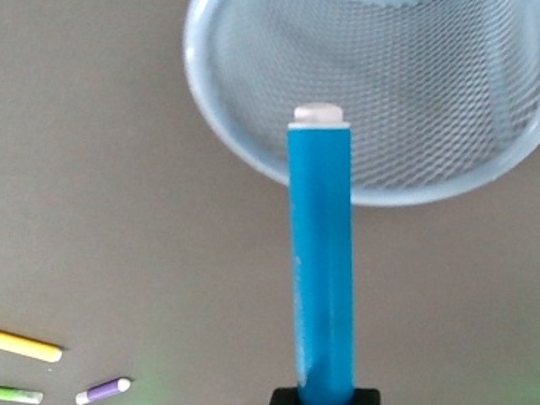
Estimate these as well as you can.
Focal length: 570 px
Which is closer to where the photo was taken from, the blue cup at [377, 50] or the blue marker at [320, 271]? the blue marker
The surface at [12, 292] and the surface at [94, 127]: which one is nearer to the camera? the surface at [94, 127]
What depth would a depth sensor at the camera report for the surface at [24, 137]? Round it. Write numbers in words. thirty-four centimetres
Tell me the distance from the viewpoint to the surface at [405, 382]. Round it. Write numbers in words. fifty-eight centimetres
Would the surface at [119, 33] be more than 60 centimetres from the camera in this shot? no
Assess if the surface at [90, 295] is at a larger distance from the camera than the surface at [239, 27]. yes
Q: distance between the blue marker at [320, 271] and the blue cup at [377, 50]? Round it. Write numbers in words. ten centimetres
